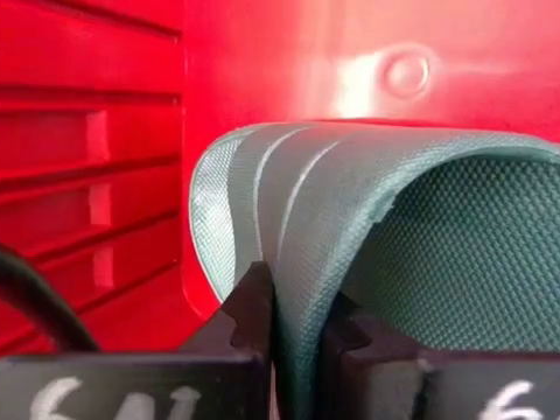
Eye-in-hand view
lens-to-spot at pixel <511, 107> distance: 151 mm
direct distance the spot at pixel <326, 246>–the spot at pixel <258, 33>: 144 mm
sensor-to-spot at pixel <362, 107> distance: 173 mm
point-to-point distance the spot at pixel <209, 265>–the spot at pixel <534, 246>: 113 mm
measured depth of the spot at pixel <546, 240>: 105 mm
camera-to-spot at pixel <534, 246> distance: 106 mm
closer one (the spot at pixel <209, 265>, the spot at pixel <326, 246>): The spot at pixel <326, 246>
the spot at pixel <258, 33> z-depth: 182 mm
